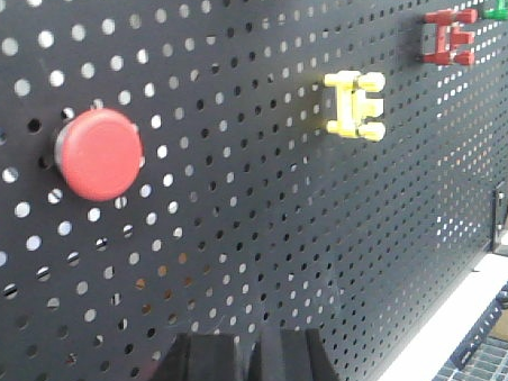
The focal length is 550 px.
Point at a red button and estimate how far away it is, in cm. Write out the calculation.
Location: (99, 154)
Edge pixels: (67, 186), (132, 121)
Size in the image = √((132 - 67)² + (186 - 121)²) = 92 px
True size ≈ 4.0 cm
Distance from the camera = focal length × true size / size in the image = 550 × 4.0 / 92 = 23.9 cm
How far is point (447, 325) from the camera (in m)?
0.639
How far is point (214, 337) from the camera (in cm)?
10.3
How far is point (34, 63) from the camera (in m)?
0.226
